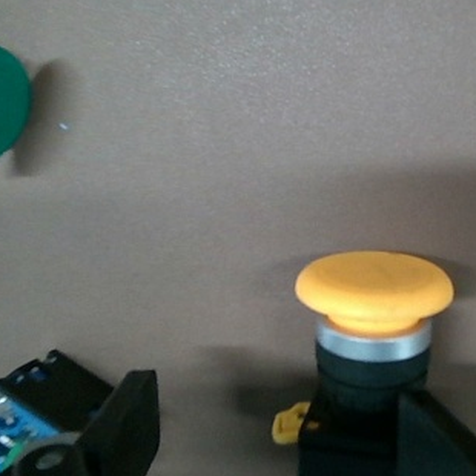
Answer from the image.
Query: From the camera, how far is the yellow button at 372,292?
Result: In this image, the depth of the yellow button at 372,292 is roughly 0.14 metres.
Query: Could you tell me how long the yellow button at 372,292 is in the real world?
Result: The maximum extent of the yellow button at 372,292 is roughly 0.04 metres.
